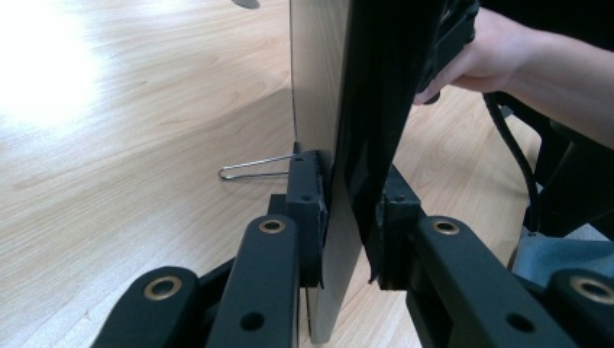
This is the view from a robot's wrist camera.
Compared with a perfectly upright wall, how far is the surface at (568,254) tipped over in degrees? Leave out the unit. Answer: 59
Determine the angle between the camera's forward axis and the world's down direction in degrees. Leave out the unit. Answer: 43
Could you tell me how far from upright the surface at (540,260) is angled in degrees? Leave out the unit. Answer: 80
